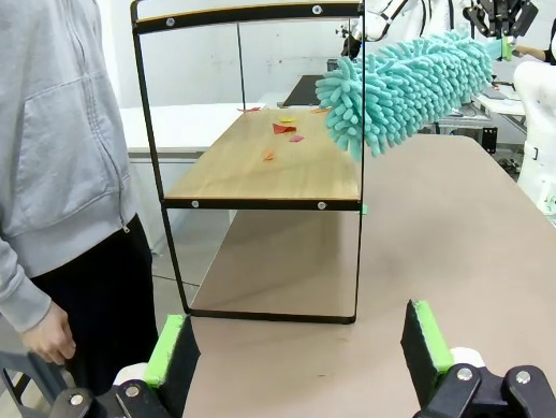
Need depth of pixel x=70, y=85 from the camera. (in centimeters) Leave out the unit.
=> 50.7
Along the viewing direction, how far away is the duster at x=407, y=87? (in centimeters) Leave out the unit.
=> 36.5
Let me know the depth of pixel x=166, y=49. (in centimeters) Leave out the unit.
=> 237.2
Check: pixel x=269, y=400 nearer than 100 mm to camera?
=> nope
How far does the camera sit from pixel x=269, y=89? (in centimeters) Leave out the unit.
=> 342.5
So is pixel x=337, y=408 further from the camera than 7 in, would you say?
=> yep
